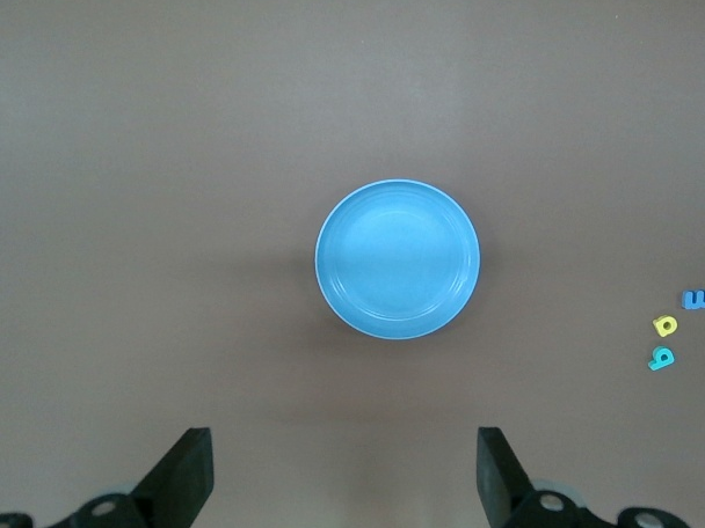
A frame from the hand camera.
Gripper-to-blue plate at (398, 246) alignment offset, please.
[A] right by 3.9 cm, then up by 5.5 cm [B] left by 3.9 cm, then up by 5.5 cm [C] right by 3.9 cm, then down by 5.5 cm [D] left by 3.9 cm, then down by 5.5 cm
[A] right by 3.9 cm, then up by 5.5 cm
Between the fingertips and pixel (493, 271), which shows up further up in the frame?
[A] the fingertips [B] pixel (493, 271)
[B] pixel (493, 271)
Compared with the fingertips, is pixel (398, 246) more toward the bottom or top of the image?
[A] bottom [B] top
[B] top
